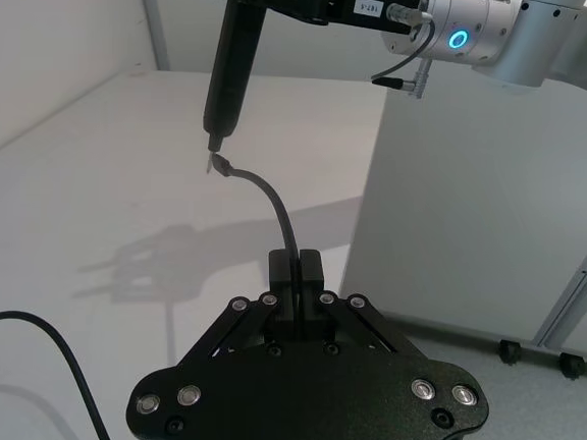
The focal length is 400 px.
How far away from the viewer does the spot at pixel x=458, y=348 sit? Roughly is fine. 1.13 m
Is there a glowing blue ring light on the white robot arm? Yes, there is.
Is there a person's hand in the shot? No, none visible.
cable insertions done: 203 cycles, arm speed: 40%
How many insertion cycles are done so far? 203 cycles are done so far.
Is the white panel at pixel x=464, y=206 less than 2 m from the camera? Reply YES or NO. YES
I'd like the distance from the camera to the spot at pixel x=516, y=254. Roughly is fine. 0.95 m
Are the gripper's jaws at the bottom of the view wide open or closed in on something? They're closed in on a dark cable.
